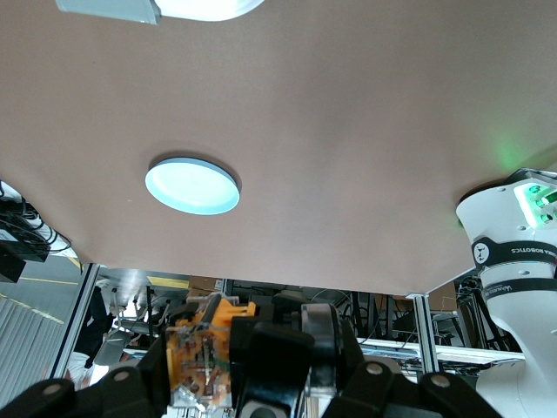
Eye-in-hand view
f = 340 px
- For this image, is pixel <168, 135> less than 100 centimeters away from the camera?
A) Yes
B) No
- A) Yes
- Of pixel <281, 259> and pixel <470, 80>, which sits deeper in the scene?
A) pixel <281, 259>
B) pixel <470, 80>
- A) pixel <281, 259>
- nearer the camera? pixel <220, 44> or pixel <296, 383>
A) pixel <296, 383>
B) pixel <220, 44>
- A) pixel <296, 383>
